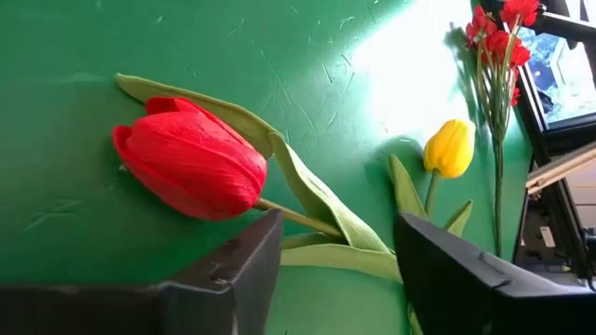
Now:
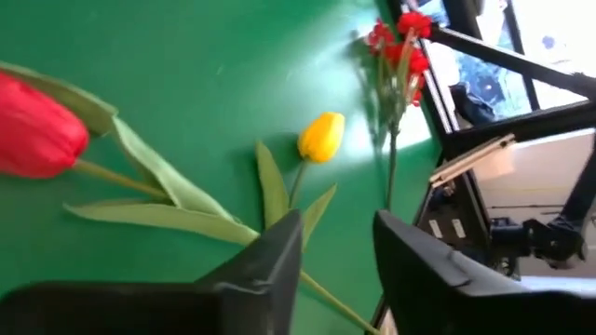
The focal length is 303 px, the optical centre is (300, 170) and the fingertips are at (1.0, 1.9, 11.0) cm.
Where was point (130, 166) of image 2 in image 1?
[290, 194]
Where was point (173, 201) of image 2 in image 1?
[346, 239]
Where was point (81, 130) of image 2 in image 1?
[263, 161]
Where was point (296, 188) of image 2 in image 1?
[429, 206]
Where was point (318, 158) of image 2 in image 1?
[450, 172]
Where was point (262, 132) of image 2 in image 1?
[389, 142]
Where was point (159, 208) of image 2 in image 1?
[334, 248]
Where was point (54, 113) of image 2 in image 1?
[242, 144]
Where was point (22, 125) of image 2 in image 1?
[228, 165]
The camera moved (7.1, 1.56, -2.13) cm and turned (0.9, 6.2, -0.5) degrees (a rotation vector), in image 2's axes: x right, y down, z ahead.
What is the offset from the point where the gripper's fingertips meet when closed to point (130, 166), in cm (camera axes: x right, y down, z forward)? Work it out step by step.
Same point in image 1: (290, 194)
Lens distortion: small
Without the rotation = (290, 194) rotated by (-0.9, -6.2, 0.5) degrees = (257, 199)
Disparity in x = 257 - 130 = 127 px
Pixels from centre = 257 - 300 = -43 px
Depth = (focal length × move right - pixels from centre × move ahead) / disparity = (303 × 7.1 - (-43) × (-2.13)) / 127 = (2151.3 - 91.59) / 127 = 2059.71 / 127 = 16.2 cm
Right of the camera = (x - centre x) × depth / focal length = (130 - 300) × 16.2 / 303 = -9.1 cm
Down from the camera = (y - centre y) × depth / focal length = (166 - 170) × 16.2 / 303 = -0.2 cm
Offset = (right, down, depth) - fingertips = (-9.1, -0.2, 16.2) - (1.0, 1.9, 11.0) = (-10.1, -2.1, 5.2) cm
Between the fingers? no
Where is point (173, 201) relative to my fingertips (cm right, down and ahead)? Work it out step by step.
Same point in image 1: (346, 239)
Lens distortion: small
Without the rotation = (346, 239) rotated by (-0.9, -6.2, 0.5) degrees = (312, 244)
Disparity in x = 312 - 173 = 139 px
Pixels from centre = 312 - 300 = 12 px
Depth = (focal length × move right - pixels from centre × move ahead) / disparity = (303 × 7.1 - 12 × (-2.13)) / 139 = (2151.3 - (-25.56)) / 139 = 2176.86 / 139 = 15.7 cm
Right of the camera = (x - centre x) × depth / focal length = (173 - 300) × 15.7 / 303 = -6.6 cm
Down from the camera = (y - centre y) × depth / focal length = (201 - 170) × 15.7 / 303 = 1.6 cm
Offset = (right, down, depth) - fingertips = (-6.6, 1.6, 15.7) - (1.0, 1.9, 11.0) = (-7.6, -0.3, 4.7) cm
Between the fingers? no
